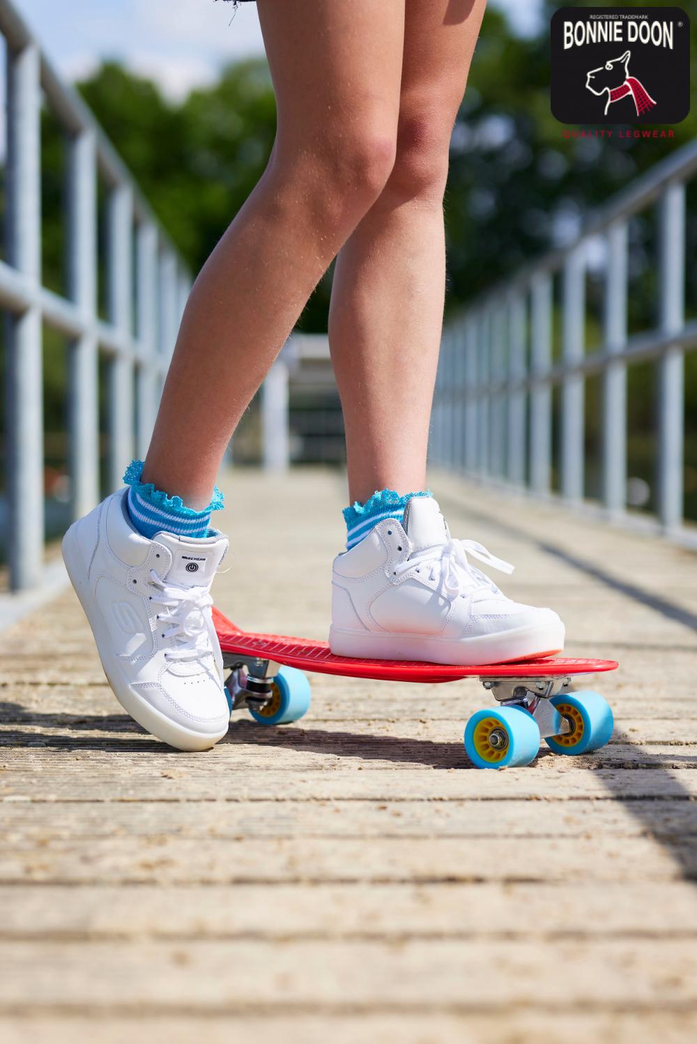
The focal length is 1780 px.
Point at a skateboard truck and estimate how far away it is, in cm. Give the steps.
Pixel: (532, 700)
Edge pixels: (479, 678), (571, 725)
Apparent size = √((571 − 479)² + (725 − 678)²) = 103 px
Real size ≈ 9.4 cm
Depth = focal length × real size / apparent size = 1780 × 9.4 / 103 = 162.4 cm
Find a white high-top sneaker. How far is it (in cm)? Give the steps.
Pixel: (152, 621)
Edge pixels: (104, 500), (203, 749)
Apparent size = √((203 − 104)² + (749 − 500)²) = 268 px
Real size ≈ 24.3 cm
Depth = focal length × real size / apparent size = 1780 × 24.3 / 268 = 161.4 cm
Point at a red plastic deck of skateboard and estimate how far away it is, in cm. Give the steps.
Pixel: (379, 668)
Edge pixels: (223, 646), (615, 668)
Apparent size = √((615 − 223)² + (668 − 646)²) = 393 px
Real size ≈ 36.8 cm
Depth = focal length × real size / apparent size = 1780 × 36.8 / 393 = 166.7 cm
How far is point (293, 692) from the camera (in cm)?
173.6
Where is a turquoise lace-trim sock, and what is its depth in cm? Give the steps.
Pixel: (165, 508)
Edge pixels: (123, 480), (215, 531)
Apparent size = √((215 − 123)² + (531 − 480)²) = 105 px
Real size ≈ 9.5 cm
Depth = focal length × real size / apparent size = 1780 × 9.5 / 105 = 161.0 cm
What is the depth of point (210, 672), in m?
1.633
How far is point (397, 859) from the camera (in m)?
1.317
